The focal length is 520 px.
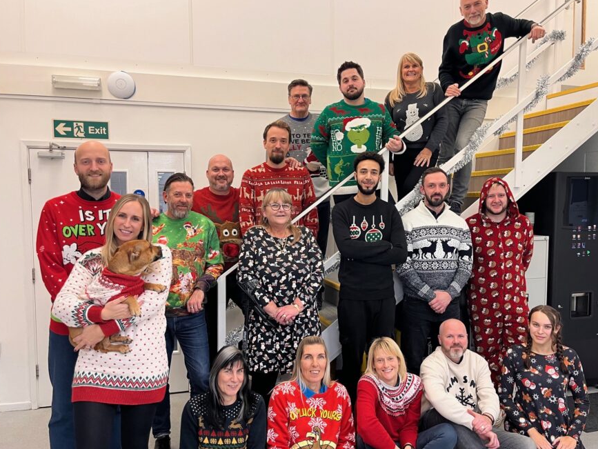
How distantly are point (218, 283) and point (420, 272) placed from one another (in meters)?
1.19

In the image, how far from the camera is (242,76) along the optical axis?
4.31m

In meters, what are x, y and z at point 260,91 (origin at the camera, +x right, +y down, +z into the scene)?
(-0.32, -1.09, 4.30)

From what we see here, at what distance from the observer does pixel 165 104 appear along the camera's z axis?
13.5 feet

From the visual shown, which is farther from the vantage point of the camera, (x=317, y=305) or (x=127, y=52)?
(x=127, y=52)

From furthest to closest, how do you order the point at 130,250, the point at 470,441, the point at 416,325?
1. the point at 416,325
2. the point at 470,441
3. the point at 130,250

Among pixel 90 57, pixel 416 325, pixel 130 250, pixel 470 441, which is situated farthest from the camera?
pixel 90 57

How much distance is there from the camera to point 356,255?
2.86 m

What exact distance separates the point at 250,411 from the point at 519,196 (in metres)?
2.41

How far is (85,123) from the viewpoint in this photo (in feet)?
13.0

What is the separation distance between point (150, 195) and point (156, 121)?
578 millimetres

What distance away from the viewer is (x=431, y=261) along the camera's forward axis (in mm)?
3071

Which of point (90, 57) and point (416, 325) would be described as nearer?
point (416, 325)

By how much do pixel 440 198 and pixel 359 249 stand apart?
0.63 meters

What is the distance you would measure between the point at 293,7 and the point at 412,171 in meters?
1.93

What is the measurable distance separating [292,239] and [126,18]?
7.96 feet

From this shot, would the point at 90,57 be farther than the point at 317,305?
Yes

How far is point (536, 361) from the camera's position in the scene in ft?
9.38

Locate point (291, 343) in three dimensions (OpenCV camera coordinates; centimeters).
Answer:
(-4, 64, 278)

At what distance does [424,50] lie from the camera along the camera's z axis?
4.82m

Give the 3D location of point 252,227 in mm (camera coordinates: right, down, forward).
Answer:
(-256, 16, 2890)

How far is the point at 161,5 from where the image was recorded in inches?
162

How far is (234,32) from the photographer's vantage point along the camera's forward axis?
430 centimetres
